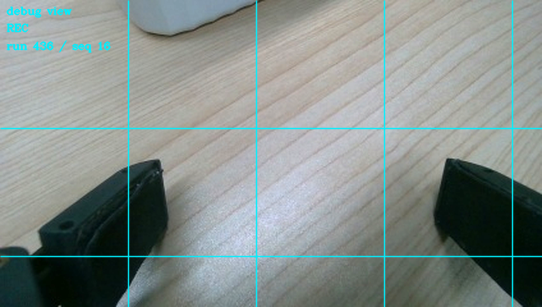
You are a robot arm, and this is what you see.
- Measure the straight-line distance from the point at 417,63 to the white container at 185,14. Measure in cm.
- 11.1 centimeters
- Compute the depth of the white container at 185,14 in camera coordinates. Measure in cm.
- 12.7 centimeters
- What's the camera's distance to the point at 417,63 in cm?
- 13.2 centimeters
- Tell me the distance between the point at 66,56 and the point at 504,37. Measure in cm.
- 21.9 centimeters
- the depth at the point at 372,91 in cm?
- 12.5 centimeters
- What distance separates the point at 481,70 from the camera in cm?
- 12.9 centimeters
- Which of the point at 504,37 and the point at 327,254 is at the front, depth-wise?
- the point at 327,254
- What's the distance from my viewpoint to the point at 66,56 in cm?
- 13.5 centimeters
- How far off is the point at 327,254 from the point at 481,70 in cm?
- 11.3 centimeters
